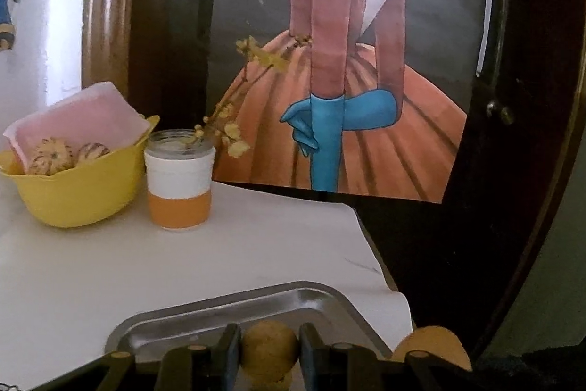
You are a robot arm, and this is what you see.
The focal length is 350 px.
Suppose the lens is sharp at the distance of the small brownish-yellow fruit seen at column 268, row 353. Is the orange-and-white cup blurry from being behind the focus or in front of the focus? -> behind the focus
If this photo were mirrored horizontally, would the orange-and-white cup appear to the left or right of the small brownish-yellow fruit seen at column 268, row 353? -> right
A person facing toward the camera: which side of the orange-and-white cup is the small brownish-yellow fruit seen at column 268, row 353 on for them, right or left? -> left
